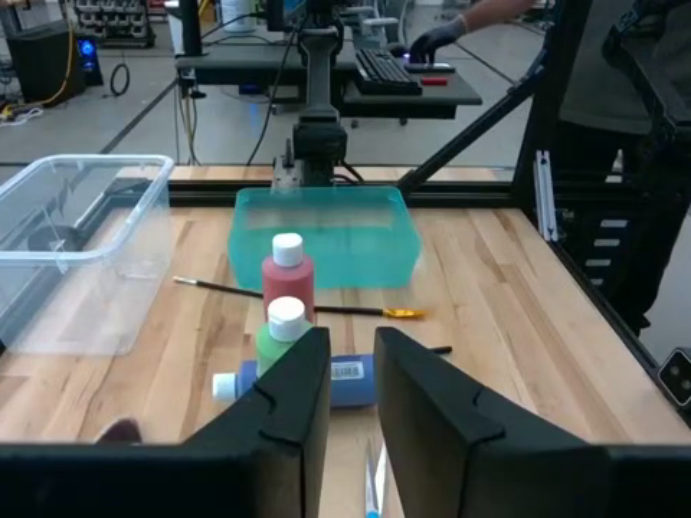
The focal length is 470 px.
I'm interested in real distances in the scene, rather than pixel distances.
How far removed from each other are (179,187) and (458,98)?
0.75 metres

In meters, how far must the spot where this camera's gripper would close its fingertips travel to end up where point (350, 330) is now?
0.46

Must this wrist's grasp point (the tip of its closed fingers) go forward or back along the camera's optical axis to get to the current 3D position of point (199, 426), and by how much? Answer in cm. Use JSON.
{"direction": "forward", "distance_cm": 32.9}

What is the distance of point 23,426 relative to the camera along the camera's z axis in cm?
42.4

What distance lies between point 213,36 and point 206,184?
0.75 m

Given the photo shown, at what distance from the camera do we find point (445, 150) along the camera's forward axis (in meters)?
0.79

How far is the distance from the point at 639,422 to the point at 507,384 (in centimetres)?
12.5

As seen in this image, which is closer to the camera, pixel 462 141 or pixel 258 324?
pixel 258 324

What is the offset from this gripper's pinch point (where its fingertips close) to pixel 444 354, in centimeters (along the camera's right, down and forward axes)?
(10.9, 8.9, 42.9)

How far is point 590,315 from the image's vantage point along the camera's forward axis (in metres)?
0.61

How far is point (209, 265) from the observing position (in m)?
0.67

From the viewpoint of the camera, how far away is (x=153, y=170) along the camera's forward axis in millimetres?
625

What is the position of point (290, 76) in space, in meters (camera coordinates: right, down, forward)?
(-0.139, -0.451, 1.150)

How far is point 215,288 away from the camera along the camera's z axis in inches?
24.36

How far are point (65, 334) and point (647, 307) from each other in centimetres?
106.1

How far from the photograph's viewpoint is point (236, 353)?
52.3 cm

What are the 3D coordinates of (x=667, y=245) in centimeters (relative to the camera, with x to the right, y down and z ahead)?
(60.0, -2.5, 91.1)

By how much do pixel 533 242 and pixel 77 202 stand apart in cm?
69.7

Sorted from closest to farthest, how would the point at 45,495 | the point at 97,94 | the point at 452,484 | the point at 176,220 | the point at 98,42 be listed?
the point at 45,495 < the point at 452,484 < the point at 176,220 < the point at 97,94 < the point at 98,42

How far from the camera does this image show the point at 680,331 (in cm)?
182.1

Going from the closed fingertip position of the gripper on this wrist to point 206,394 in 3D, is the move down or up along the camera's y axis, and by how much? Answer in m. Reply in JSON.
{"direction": "down", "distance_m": 0.120}

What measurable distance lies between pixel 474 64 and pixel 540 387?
5.40 m

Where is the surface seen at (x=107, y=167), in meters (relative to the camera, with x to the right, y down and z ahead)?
(-0.330, -0.127, 0.621)

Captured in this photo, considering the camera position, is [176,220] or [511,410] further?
[176,220]

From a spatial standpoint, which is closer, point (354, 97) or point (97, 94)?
point (354, 97)

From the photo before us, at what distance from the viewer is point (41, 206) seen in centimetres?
59.0

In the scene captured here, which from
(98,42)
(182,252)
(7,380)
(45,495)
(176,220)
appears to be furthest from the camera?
(98,42)
